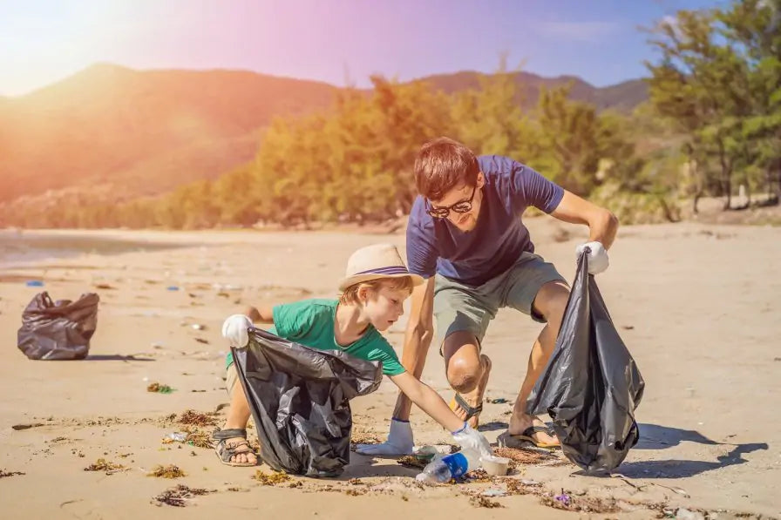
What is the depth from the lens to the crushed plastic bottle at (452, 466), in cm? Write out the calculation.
Opposite edges: (416, 476), (480, 459)
Actual size parallel to the image plane ≈ 28.0 cm
Size in pixels = sqrt((480 - 416)^2 + (476 - 459)^2) = 66 px
Focal length ≈ 860 px
Depth = focal length * actual size / size in pixels = 860 * 28.0 / 66 = 364.8 cm
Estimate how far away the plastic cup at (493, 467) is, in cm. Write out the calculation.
Opposite edges: (481, 465), (509, 465)
Actual size parallel to the image plane ≈ 12.0 cm
Size in pixels = 509 - 481 = 28 px
Depth = focal length * actual size / size in pixels = 860 * 12.0 / 28 = 368.6 cm
